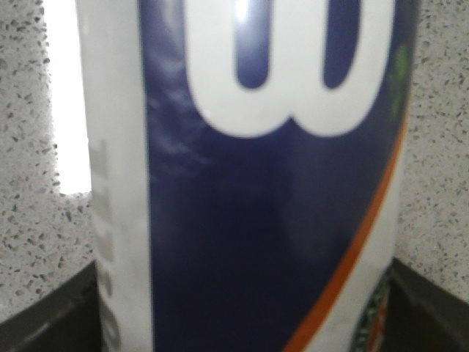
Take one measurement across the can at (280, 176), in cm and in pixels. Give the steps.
True size ≈ 6.2 cm
Edge pixels: (91, 176), (399, 176)
Size in pixels = 399 - 91 = 308 px
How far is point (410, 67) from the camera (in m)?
0.07
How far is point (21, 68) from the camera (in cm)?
13.3
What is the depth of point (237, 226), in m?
0.06
